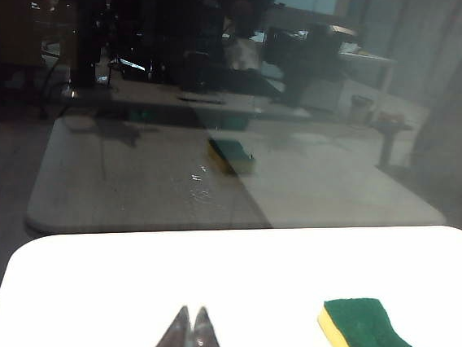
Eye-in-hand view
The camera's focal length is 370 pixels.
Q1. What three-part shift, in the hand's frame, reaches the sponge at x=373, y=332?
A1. 0.150 m right, 0.237 m down and 0.181 m forward, relative to the hand.

